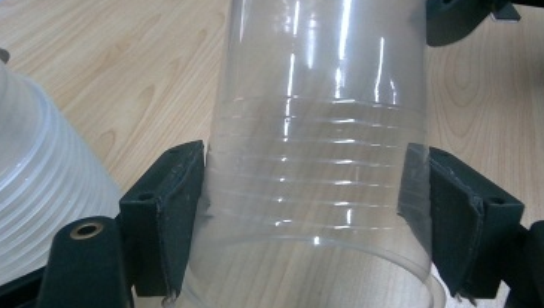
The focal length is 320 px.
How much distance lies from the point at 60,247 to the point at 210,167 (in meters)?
0.042

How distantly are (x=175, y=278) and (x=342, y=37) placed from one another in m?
0.069

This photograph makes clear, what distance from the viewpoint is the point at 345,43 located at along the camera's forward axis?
0.257 feet

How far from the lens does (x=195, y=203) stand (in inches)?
3.62

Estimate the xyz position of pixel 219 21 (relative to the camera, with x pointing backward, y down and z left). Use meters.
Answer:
(-0.312, -0.128, 0.050)

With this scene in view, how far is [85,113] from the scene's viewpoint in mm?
239

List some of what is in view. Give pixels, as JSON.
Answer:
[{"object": "clear plastic cup", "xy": [316, 161]}]

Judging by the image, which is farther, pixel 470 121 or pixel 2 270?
pixel 470 121

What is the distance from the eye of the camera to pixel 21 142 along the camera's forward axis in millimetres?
98

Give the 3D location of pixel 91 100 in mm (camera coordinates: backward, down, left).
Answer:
(-248, -41, 139)

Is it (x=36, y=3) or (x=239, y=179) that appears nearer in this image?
(x=239, y=179)

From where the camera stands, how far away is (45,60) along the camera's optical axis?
284 millimetres

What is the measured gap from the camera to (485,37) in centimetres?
27.8

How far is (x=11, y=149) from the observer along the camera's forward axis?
0.312ft

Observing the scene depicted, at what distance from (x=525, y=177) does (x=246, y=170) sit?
0.189 metres

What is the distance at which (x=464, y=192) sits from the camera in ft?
0.221

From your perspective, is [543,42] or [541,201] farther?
[543,42]
